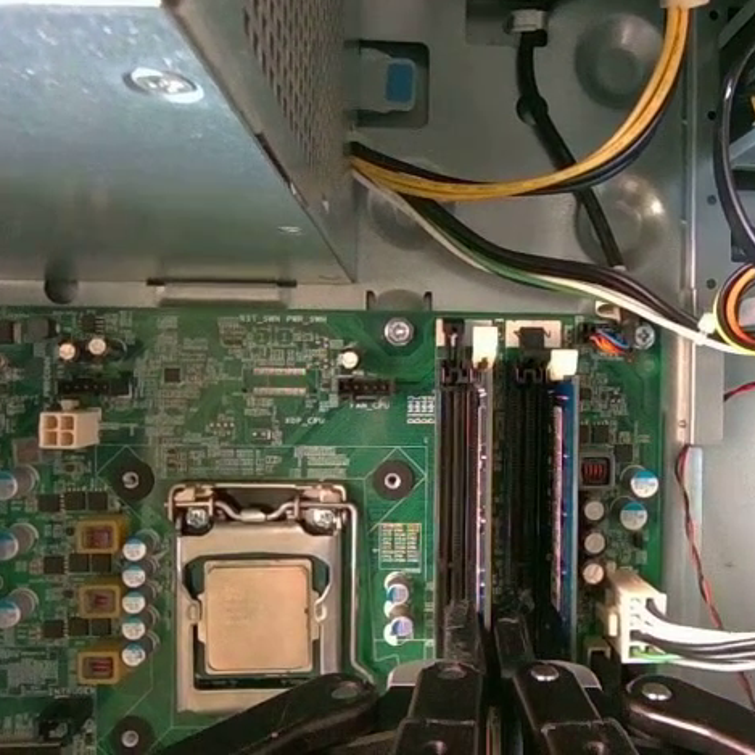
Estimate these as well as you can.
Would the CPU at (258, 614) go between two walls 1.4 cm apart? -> No
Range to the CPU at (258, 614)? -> Roughly 18.1 cm.
